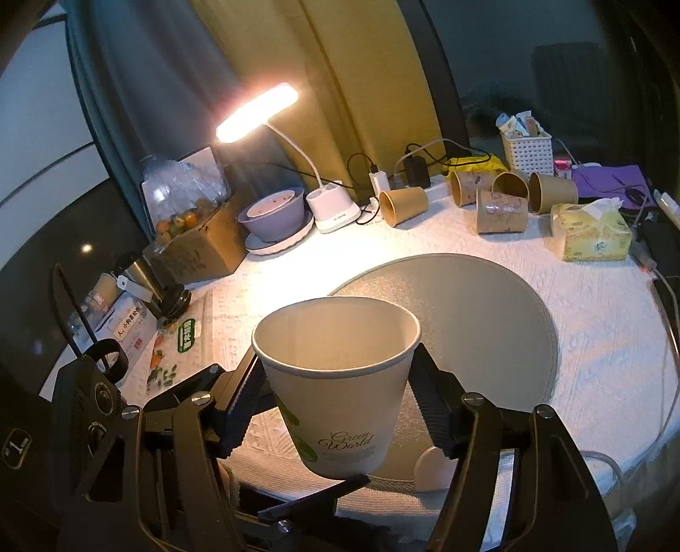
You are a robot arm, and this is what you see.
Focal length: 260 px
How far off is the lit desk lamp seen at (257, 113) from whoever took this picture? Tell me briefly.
I'd say 16.5 inches.
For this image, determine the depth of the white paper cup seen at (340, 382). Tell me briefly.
Roughly 3.2 inches.
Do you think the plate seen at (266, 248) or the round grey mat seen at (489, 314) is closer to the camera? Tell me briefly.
I'd say the round grey mat.
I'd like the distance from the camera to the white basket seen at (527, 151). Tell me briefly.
It's roughly 14.3 inches from the lens.
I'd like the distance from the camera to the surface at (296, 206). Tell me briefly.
I'd say 21.9 inches.
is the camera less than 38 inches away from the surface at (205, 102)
yes
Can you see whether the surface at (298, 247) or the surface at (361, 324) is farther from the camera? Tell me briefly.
The farther one is the surface at (298, 247).
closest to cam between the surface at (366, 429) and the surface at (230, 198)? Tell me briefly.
The surface at (366, 429) sits closer.
